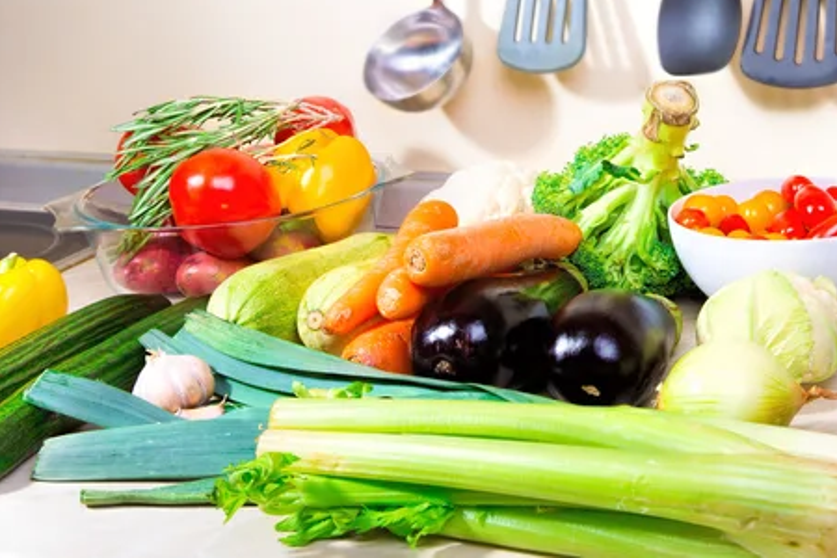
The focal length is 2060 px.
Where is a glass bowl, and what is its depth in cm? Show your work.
Position in the image: (201, 244)
Opposite edges: (60, 229), (410, 173)
Span in the image = sqrt((410 - 60)^2 + (229 - 173)^2) = 354 px
True span: about 23.2 cm
Distance = focal length * true span / span in the image = 2060 * 23.2 / 354 = 135.0 cm
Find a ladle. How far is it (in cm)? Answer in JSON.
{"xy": [432, 28], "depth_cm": 152.6}
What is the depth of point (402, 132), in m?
1.566
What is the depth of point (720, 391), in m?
1.111
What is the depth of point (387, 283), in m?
1.230
